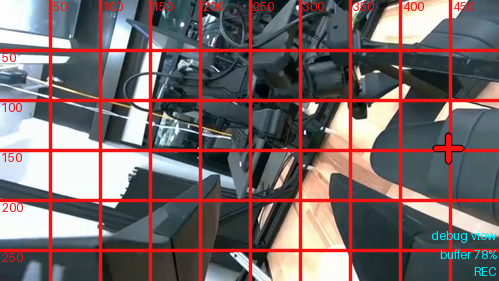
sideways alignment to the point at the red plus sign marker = right by 15.6 cm
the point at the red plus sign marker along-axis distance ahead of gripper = 10.4 cm
